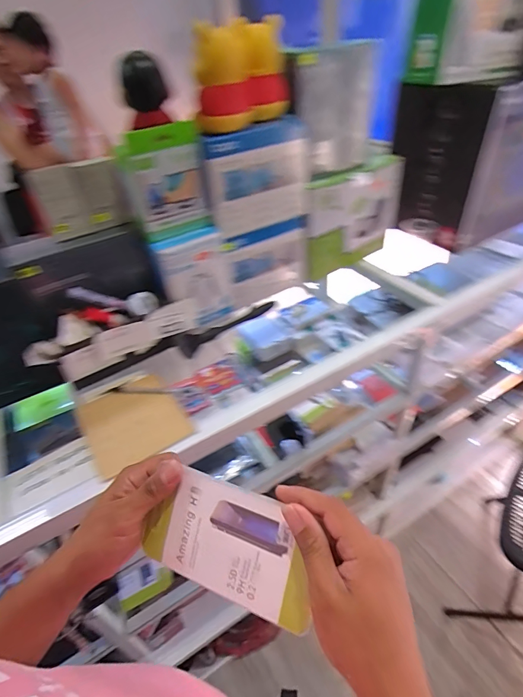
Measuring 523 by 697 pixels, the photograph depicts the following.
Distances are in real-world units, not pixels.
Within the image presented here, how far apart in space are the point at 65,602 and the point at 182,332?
41.8cm

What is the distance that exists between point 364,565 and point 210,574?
13.7 cm

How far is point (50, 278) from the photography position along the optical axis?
1.883 feet

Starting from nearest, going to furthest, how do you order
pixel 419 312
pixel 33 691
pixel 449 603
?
pixel 33 691 → pixel 419 312 → pixel 449 603

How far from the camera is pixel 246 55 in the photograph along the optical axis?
21.48 inches

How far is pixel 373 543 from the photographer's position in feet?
0.888

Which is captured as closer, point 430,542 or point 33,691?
point 33,691

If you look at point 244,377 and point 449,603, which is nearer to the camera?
point 244,377

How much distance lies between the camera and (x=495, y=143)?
2.350ft

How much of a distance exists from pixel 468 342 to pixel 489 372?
0.531 meters

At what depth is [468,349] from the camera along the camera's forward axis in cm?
99.4

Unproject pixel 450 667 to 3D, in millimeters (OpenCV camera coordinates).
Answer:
(551, 926, 1105)

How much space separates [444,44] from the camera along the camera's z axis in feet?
2.199

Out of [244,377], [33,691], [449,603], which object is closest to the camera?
[33,691]

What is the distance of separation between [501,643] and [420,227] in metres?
1.288

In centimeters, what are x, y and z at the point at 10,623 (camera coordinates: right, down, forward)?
(-21.2, 23.2, 32.1)

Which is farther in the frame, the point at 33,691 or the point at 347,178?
the point at 347,178

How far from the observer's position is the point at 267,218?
68.6cm

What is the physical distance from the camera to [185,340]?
67.7 cm

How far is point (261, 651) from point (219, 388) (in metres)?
0.867

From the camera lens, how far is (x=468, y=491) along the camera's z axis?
1534 mm

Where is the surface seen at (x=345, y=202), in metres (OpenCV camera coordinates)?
(0.164, -0.286, 0.743)

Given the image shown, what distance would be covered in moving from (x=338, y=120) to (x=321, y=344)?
69.4 centimetres
